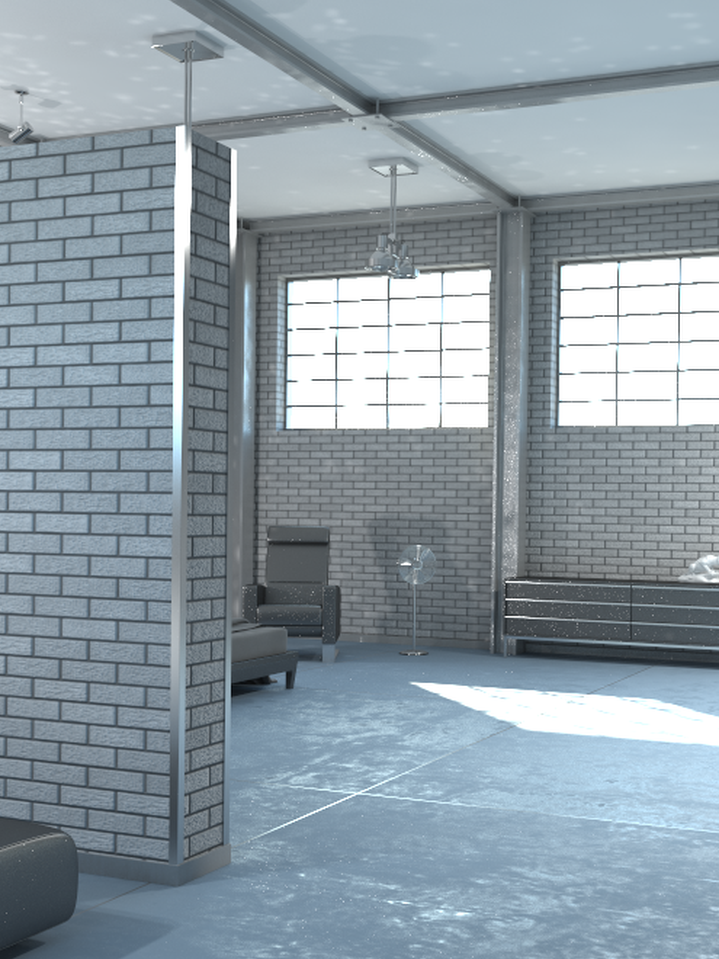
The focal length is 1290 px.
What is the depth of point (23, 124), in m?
8.546
